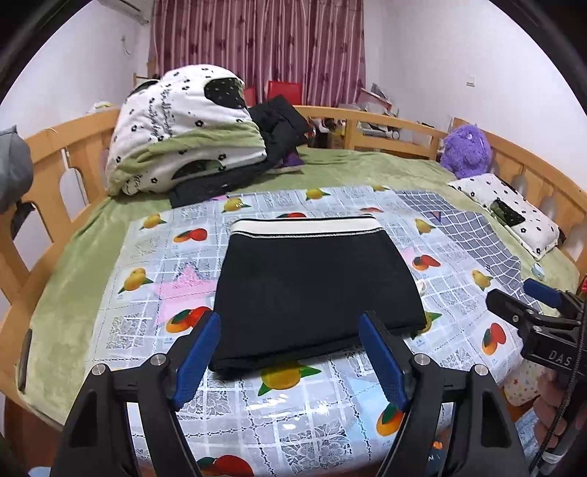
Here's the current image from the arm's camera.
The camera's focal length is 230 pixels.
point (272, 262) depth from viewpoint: 38 centimeters
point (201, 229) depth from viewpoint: 52 centimeters
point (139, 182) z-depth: 63 centimeters
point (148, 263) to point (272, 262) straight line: 28 centimeters
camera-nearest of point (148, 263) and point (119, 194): point (148, 263)
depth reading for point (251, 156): 70 centimeters
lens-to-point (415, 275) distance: 42 centimeters
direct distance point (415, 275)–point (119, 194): 102 centimeters
